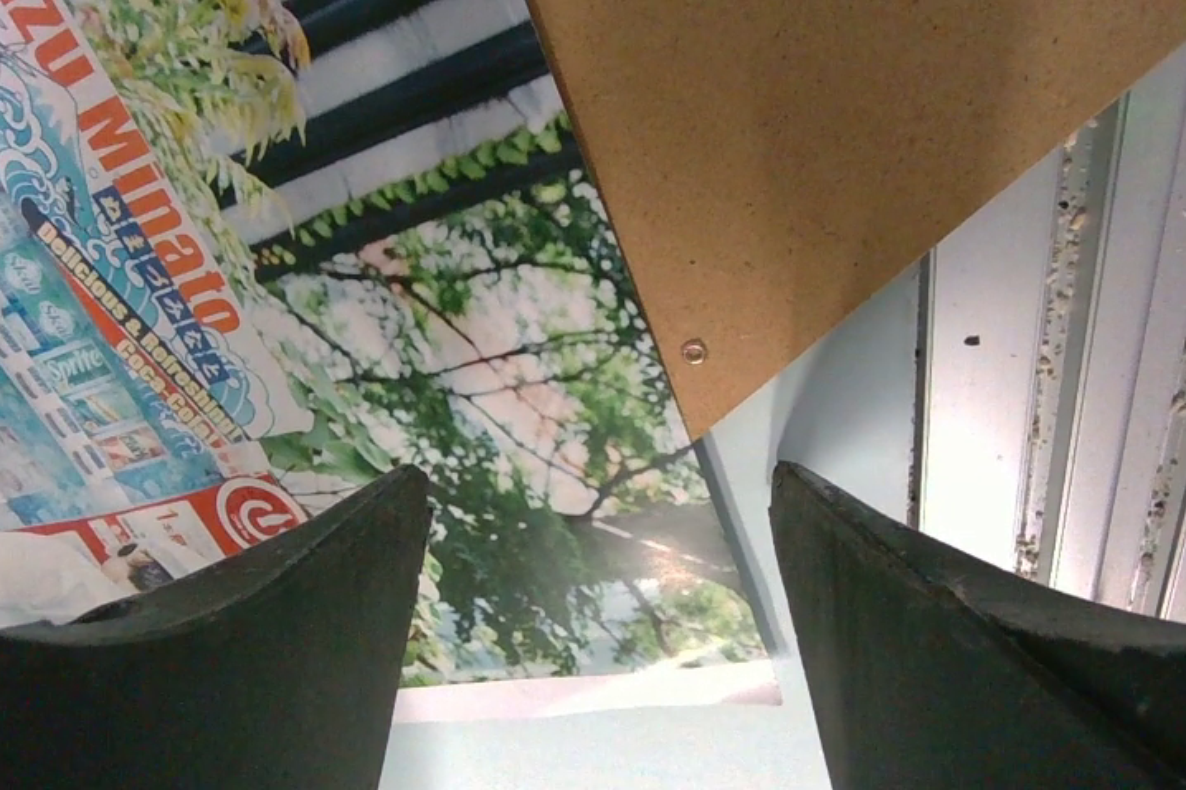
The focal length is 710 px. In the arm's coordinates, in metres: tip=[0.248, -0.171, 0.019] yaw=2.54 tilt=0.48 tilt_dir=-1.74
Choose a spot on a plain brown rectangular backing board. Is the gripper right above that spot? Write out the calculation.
Plain brown rectangular backing board: at (806, 128)
Where the gripper would land: (601, 469)
Gap right in the picture ≈ 0.035 m
Gap up in the picture ≈ 0.070 m
Picture right, in the arm's axes = (cos(yaw), sin(yaw)) = (cos(2.54), sin(2.54)) = (-0.824, 0.566)
Picture up, in the arm's axes = (-sin(yaw), cos(yaw)) = (-0.566, -0.824)
Move = gap right × picture right + gap up × picture up = 0.035 × (-0.824, 0.566) + 0.070 × (-0.566, -0.824) = (-0.068, -0.038) m
Target = tip + move = (0.248, -0.171) + (-0.068, -0.038) = (0.180, -0.209) m
Length of the move = √((-0.068)² + (-0.038)²) = 0.078 m
Lined up (within 0.02 m)? 0.078 ≥ 0.02, so no
